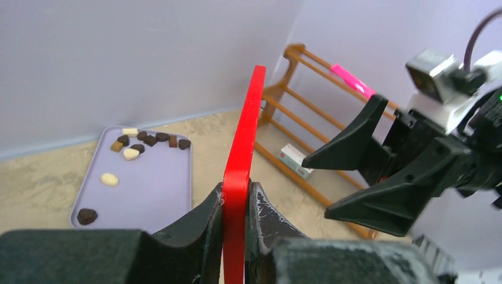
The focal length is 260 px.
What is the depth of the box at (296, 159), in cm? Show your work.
True size ~ 6.1 cm
Opposite edges: (290, 168), (302, 153)
Size in the image = sqrt((302 - 290)**2 + (168 - 153)**2) = 19 px
Distance from the camera = focal length * true size / size in the image = 260 * 6.1 / 19 = 83.5 cm
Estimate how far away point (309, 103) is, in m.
0.83
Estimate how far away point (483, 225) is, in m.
0.65
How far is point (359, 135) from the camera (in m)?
0.30
